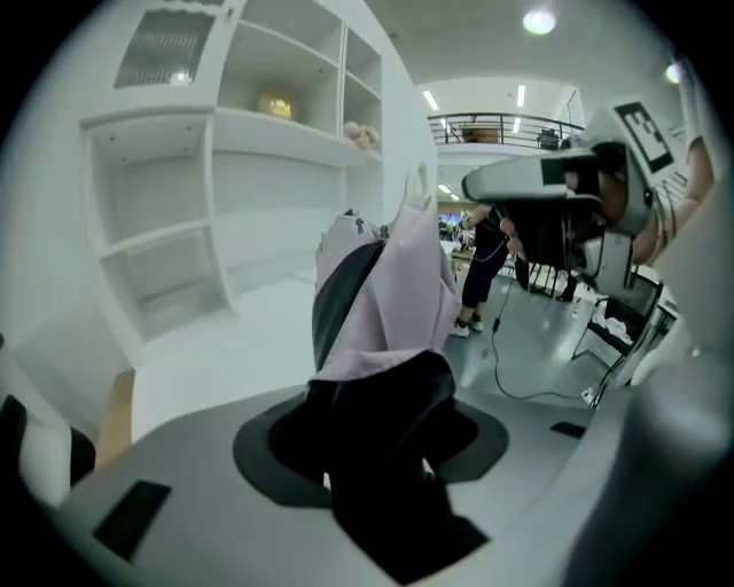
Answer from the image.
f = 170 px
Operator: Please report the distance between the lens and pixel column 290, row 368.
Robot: 0.260 meters
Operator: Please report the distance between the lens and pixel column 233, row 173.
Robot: 0.424 meters
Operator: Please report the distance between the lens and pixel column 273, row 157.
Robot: 0.509 meters
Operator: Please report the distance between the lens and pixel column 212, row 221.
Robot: 0.282 meters
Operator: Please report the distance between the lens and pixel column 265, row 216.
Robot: 0.571 meters
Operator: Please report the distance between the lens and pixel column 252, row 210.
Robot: 0.524 meters
